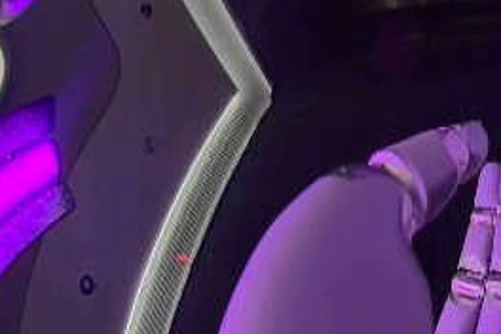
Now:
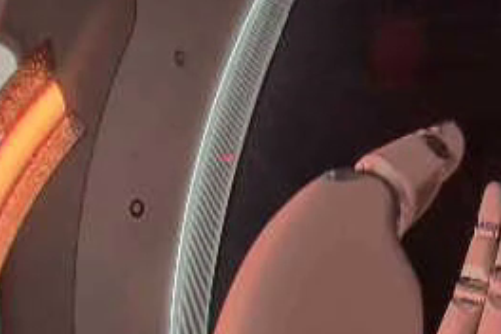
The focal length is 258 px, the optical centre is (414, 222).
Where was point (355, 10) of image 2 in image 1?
[320, 140]
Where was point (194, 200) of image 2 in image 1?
[145, 292]
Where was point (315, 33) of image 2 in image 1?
[281, 154]
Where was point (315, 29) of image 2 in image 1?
[281, 150]
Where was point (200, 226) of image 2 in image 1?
[148, 321]
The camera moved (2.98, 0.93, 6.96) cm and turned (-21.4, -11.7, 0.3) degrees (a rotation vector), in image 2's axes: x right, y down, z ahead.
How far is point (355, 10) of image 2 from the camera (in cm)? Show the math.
Match in image 1: (320, 140)
Lens distortion: too large to triangulate
Depth ≈ 94.0 cm
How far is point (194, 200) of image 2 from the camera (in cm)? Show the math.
Match in image 1: (145, 292)
Lens distortion: too large to triangulate
Depth ≈ 117.6 cm
